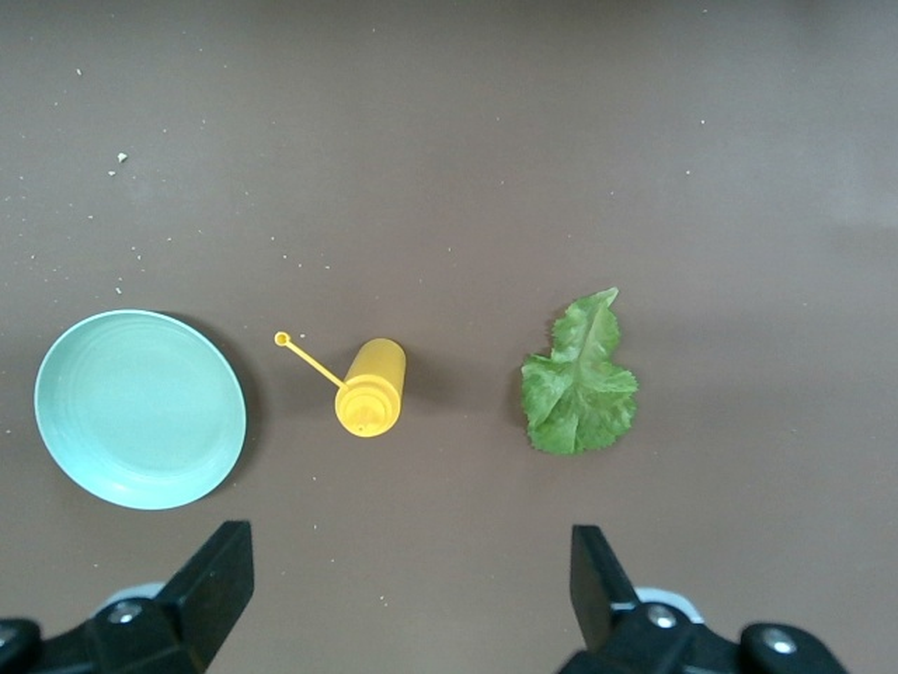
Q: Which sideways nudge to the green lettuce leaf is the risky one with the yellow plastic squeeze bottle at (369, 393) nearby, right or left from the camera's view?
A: left
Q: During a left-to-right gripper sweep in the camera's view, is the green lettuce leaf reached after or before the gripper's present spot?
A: after
